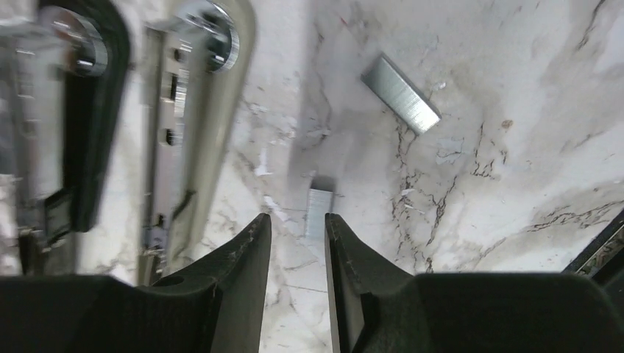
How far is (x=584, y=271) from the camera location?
0.570 feet

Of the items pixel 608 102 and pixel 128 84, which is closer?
pixel 608 102

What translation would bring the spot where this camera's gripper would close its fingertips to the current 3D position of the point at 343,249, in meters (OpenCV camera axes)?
(0.016, 0.003, -0.051)

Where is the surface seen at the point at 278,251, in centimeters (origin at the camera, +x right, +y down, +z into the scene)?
(-2.3, 4.6, 20.5)

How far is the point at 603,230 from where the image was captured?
15.8 centimetres

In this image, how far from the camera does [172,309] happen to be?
0.149 feet

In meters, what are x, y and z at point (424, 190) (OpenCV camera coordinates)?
(0.056, 0.005, 0.162)

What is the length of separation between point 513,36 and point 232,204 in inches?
6.20

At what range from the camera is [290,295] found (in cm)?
22.8

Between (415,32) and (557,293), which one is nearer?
(557,293)

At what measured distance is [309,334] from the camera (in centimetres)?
25.2

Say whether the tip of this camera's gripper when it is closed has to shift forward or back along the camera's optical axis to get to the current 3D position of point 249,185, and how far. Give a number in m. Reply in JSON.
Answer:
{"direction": "forward", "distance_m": 0.029}

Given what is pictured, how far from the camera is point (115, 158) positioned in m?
0.183

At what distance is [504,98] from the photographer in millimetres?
131

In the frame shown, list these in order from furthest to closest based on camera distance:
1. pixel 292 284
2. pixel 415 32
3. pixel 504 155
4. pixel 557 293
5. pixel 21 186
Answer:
pixel 292 284 > pixel 21 186 > pixel 504 155 > pixel 415 32 > pixel 557 293

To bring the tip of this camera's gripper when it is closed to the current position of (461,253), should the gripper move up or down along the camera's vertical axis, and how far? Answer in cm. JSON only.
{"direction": "down", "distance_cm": 2.3}

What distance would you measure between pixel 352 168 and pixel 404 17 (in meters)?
0.072

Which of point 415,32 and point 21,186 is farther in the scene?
point 21,186

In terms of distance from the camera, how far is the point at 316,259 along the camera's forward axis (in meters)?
0.203

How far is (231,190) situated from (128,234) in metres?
0.096

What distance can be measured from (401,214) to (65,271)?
249mm

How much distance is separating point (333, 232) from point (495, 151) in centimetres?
8.7

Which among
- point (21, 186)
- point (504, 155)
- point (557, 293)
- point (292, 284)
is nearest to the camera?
point (557, 293)

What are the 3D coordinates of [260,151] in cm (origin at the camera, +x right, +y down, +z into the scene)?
(-2.8, -1.5, 16.5)

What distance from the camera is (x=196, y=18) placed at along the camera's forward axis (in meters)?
0.122

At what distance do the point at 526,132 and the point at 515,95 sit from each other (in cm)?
1.9

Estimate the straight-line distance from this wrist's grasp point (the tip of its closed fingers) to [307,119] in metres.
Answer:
0.048
